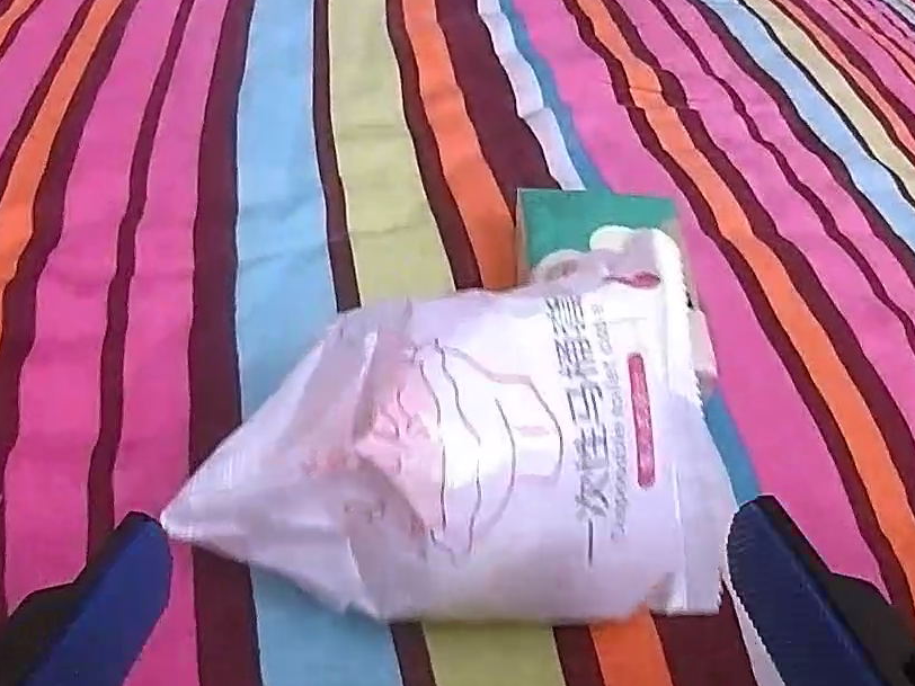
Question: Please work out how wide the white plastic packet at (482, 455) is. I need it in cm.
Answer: 6.8 cm

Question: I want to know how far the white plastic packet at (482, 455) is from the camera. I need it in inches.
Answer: 5.0 in

